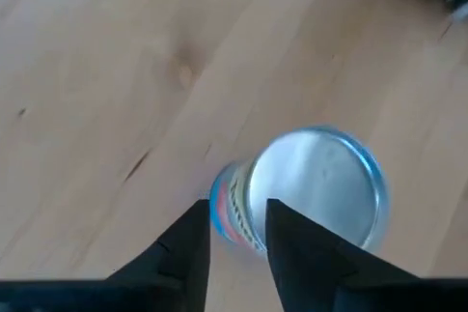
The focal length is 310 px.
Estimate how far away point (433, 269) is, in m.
0.246
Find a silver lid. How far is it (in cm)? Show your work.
Position in the image: (316, 171)
Edge pixels: (248, 180), (386, 191)
Size in the image = √((386 - 248)² + (191 - 180)²) = 138 px
Real size ≈ 6.7 cm
Depth = focal length × real size / size in the image = 310 × 6.7 / 138 = 15.1 cm
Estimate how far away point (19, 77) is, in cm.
22.1
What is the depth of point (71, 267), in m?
0.208
